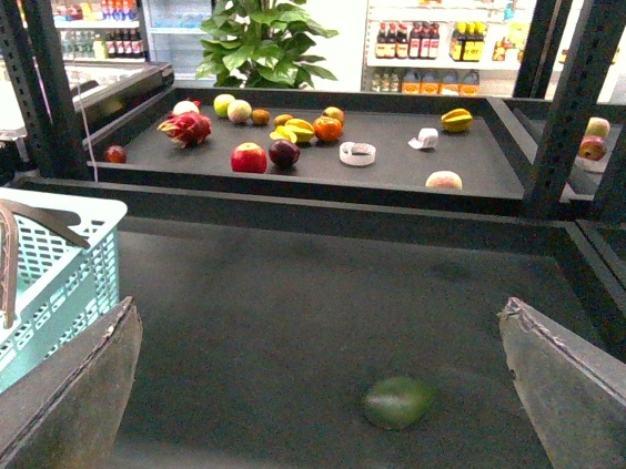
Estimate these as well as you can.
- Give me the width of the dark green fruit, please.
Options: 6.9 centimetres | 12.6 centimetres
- 6.9 centimetres
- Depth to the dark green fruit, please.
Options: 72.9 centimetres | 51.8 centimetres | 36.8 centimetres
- 51.8 centimetres
